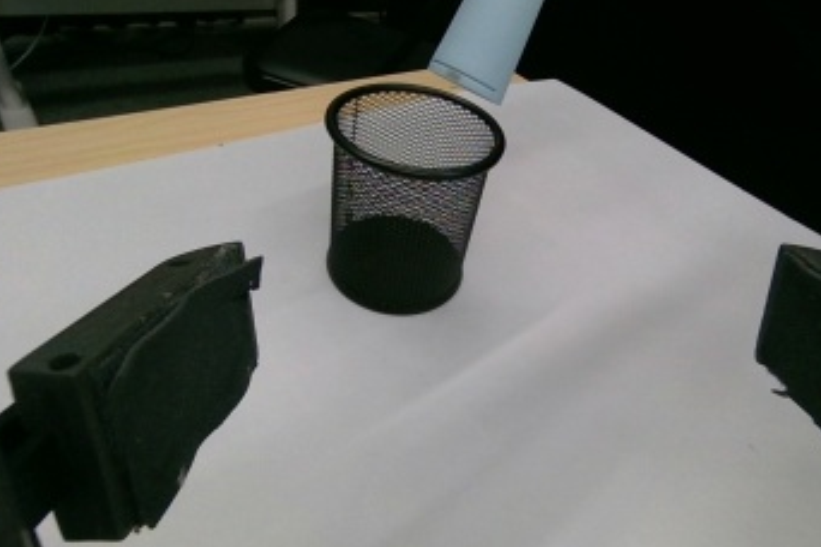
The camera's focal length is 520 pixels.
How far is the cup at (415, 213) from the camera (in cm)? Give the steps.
Real size ≈ 12.8 cm
Edges: (415, 87), (415, 313)
Apparent size = 313 − 87 = 226 px
Distance = focal length × real size ÷ apparent size = 520 × 12.8 ÷ 226 = 29.5 cm
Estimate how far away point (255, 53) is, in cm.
97.4
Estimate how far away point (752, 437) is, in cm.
28.9
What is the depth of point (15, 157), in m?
0.355
